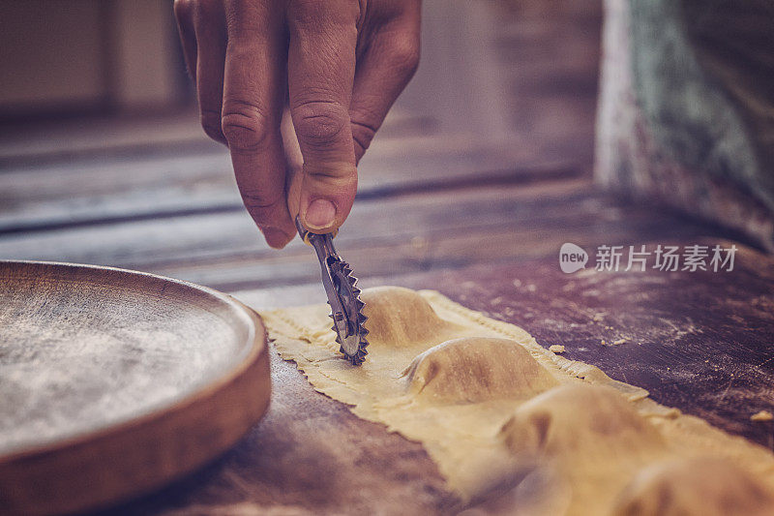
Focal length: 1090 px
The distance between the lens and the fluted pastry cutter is 35.7 centimeters.
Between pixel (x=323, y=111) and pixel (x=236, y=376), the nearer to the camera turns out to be pixel (x=236, y=376).
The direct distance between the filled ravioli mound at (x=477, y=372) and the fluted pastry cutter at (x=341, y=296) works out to 5.2 centimeters.
